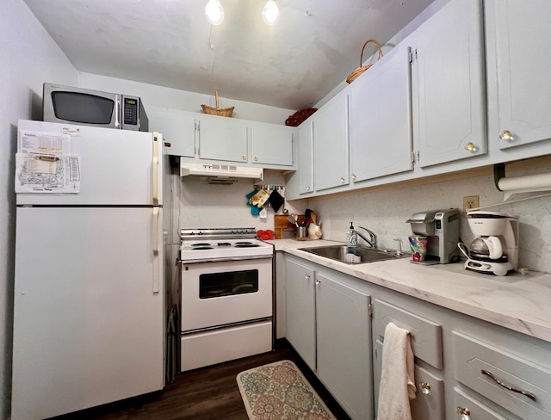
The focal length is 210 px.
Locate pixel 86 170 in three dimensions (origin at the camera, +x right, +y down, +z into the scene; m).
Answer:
(-1.17, -0.24, 1.33)

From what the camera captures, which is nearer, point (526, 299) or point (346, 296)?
point (526, 299)

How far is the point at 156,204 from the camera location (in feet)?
4.75

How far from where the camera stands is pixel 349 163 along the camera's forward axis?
5.41ft

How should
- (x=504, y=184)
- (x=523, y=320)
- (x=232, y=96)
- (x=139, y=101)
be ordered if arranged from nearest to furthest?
(x=523, y=320)
(x=504, y=184)
(x=139, y=101)
(x=232, y=96)

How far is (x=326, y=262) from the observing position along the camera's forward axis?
1355 mm

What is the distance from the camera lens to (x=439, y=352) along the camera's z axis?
75 centimetres

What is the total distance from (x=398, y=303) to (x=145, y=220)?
1520 millimetres

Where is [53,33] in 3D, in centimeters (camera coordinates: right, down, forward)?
(-163, -130, 157)

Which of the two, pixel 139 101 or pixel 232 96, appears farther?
pixel 232 96

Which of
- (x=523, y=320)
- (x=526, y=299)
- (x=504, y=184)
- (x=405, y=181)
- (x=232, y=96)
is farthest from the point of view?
(x=232, y=96)

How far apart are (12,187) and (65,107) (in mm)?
590

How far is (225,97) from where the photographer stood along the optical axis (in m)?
2.45

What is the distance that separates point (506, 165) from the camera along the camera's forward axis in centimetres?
102

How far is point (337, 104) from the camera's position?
175 centimetres

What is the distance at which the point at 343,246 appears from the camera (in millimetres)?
1950

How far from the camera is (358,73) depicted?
62.1 inches

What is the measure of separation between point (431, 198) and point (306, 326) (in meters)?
1.25

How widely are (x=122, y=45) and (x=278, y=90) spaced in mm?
1386

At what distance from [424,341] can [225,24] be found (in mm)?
2098

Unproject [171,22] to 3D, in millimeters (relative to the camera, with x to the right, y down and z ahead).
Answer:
(-714, -1289, 1474)

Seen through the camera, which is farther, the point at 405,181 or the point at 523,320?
the point at 405,181

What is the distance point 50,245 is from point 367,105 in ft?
7.11
